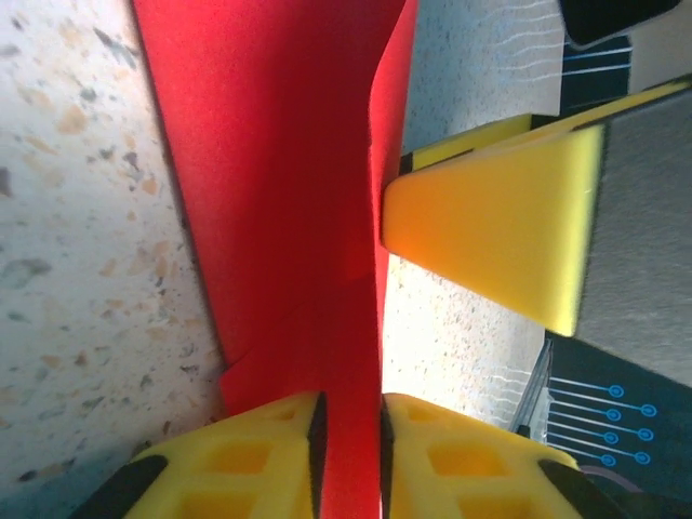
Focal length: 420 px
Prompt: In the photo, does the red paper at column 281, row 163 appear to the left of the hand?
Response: Yes

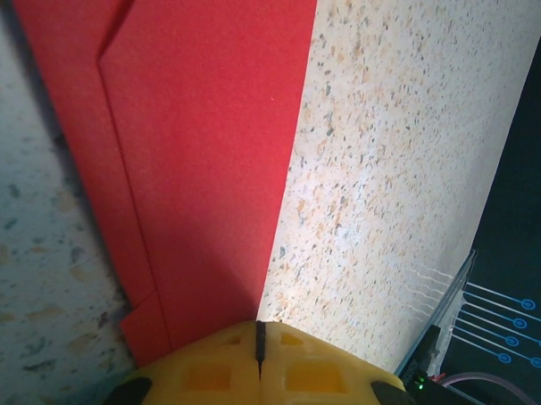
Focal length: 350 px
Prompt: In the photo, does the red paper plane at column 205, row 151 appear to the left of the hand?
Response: Yes

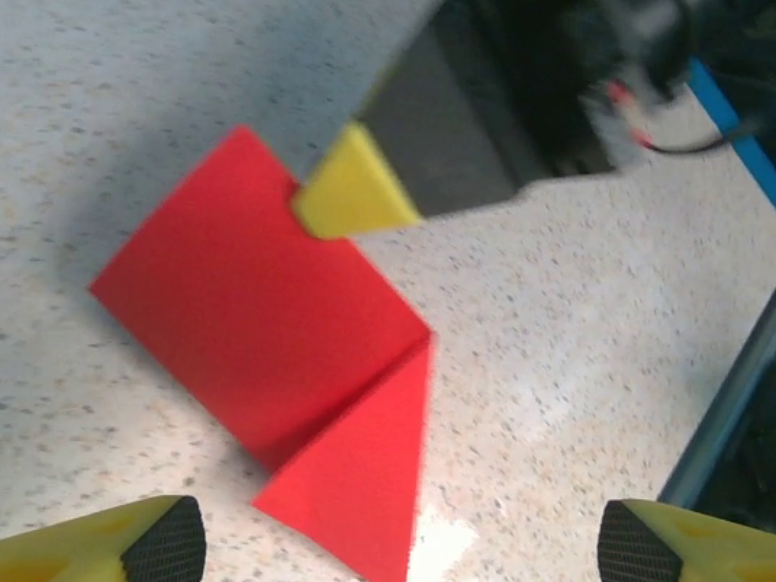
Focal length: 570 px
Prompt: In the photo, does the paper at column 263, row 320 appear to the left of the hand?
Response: Yes

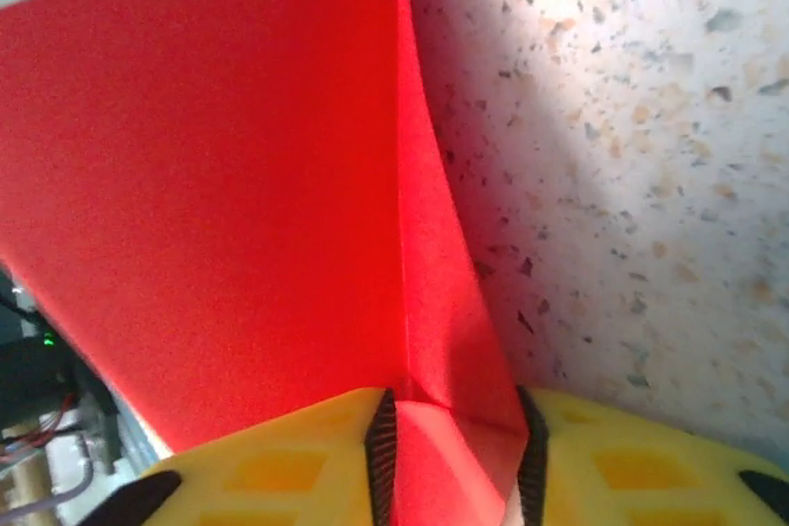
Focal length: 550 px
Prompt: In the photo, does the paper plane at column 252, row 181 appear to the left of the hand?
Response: Yes

